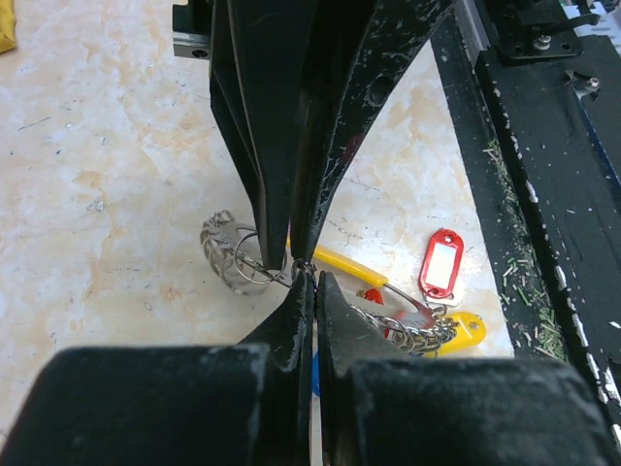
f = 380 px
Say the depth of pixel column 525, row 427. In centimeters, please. 3 cm
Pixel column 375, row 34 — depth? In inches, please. 4 in
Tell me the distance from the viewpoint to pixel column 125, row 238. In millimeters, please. 254 mm
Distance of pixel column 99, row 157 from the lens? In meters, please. 0.28 m
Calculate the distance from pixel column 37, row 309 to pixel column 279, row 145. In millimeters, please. 212 mm
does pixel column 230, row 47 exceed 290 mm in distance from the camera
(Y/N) N
